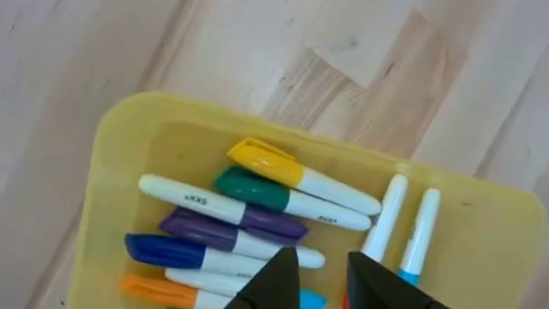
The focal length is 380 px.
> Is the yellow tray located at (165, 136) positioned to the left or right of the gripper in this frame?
The answer is left.
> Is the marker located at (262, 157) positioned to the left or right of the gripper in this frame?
The answer is left.
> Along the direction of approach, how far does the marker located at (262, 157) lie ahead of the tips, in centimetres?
Around 8.0 cm forward.
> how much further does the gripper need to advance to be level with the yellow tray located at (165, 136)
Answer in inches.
Approx. 3.4 in.
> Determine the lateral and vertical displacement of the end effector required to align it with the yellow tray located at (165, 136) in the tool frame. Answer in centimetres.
Go 7.2 cm left and 2.2 cm up.
